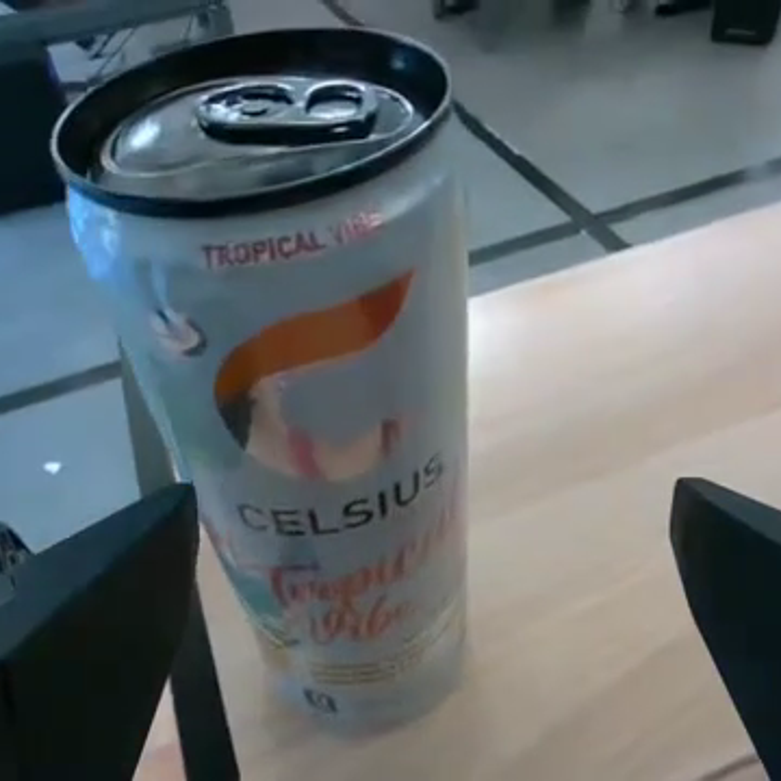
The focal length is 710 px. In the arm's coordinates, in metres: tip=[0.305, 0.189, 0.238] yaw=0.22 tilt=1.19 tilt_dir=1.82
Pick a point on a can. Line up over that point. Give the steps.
Can: pixel (265, 202)
Where the gripper would land: (442, 771)
Error right in the image ≈ -0.020 m
Error up in the image ≈ 0.019 m
Image right, in the arm's axes = (cos(yaw), sin(yaw)) = (cos(0.22), sin(0.22)) = (0.976, 0.218)
Image up, in the arm's axes = (-sin(yaw), cos(yaw)) = (-0.218, 0.976)
Move = error right · image right + error up · image up = -0.020 · (0.976, 0.218) + 0.019 · (-0.218, 0.976) = (-0.024, 0.014) m
Target = tip + move = (0.305, 0.189) + (-0.024, 0.014) = (0.281, 0.203) m
Length of the move = √((-0.024)² + 0.014²) = 0.028 m
Lined up already (within 0.02 m)? 0.028 ≥ 0.02, so no
